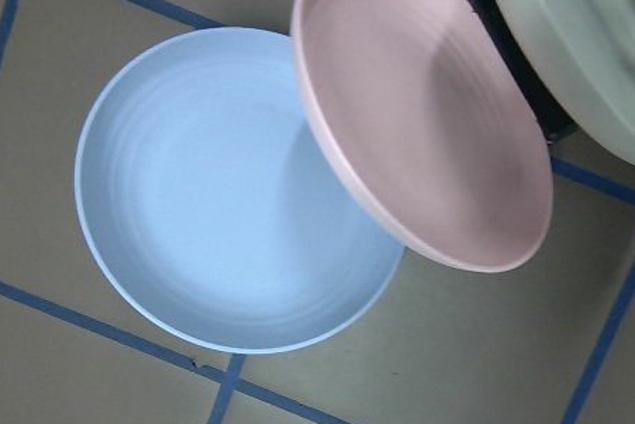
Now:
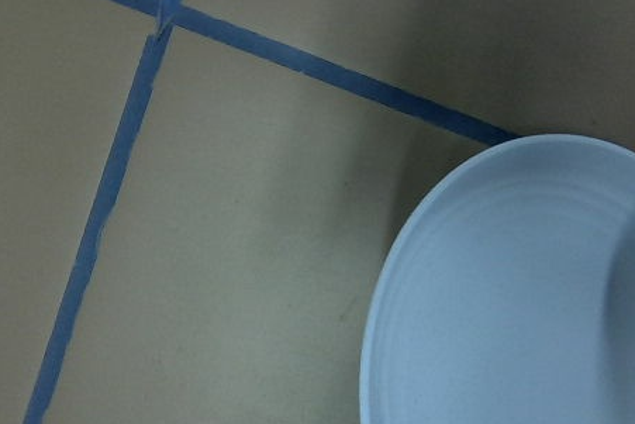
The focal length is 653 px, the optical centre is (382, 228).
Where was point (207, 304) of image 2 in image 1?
[56, 154]
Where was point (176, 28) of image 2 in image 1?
out of view
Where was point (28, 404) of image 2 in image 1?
out of view
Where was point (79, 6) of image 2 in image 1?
out of view
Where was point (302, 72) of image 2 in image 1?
out of view
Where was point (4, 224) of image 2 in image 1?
out of view
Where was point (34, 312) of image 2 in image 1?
out of view
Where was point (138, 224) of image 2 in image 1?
[10, 98]
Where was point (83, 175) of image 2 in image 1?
out of view
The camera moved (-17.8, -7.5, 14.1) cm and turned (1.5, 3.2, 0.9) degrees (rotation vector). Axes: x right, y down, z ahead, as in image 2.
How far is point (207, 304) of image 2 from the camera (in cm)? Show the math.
In image 1: (56, 154)
Lens distortion: small
Without the rotation = (56, 154) rotated by (-1.5, -3.2, -0.9) degrees = (9, 175)
Disparity in x = 9 − 207 = -198 px
Pixels from centre = 9 − 382 = -373 px
Depth = (focal length × move right − pixels from centre × move ahead) / disparity = (653 × (-17.8) − (-373) × 14.1) / (-198) = (-11623.4 − (-5259.3)) / (-198) = -6364.1 / (-198) = 32.1 cm
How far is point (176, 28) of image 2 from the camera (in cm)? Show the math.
In image 1: out of view, so can't triangulate
Depth by eye ≈ 30.8 cm
